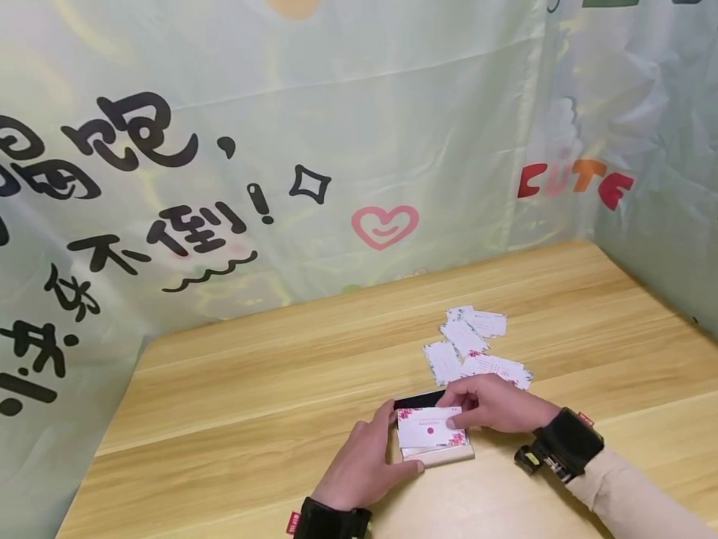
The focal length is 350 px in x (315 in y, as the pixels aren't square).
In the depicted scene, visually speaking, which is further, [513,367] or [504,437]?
[513,367]

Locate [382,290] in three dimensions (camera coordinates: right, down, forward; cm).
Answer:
(5.3, 5.1, 77.1)

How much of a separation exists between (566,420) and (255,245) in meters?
0.563

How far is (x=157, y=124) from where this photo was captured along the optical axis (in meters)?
0.483

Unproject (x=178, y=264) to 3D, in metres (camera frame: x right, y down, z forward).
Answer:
(-0.325, -0.010, 0.670)

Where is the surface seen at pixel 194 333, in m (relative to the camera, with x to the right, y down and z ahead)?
(-0.357, 0.155, 0.808)

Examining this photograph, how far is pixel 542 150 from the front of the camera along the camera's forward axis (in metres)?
0.590

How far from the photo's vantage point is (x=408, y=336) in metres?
0.644

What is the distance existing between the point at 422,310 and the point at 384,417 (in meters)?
0.269

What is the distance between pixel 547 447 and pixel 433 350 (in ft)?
0.823

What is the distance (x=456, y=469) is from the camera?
45.0 cm

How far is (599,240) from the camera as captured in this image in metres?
0.708

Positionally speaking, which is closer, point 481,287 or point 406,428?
point 406,428

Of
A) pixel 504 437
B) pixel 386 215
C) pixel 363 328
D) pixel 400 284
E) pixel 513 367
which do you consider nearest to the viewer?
pixel 504 437

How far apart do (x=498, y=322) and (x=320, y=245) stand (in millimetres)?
370

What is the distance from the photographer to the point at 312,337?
707 millimetres

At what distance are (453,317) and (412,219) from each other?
0.721 ft

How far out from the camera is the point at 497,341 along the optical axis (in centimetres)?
59.6

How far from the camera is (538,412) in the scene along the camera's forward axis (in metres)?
0.400

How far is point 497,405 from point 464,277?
37.5 cm

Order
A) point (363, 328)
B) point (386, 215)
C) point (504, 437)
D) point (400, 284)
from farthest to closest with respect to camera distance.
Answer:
1. point (400, 284)
2. point (363, 328)
3. point (386, 215)
4. point (504, 437)

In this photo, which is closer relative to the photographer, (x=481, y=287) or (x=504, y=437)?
(x=504, y=437)

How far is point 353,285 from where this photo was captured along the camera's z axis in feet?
2.588
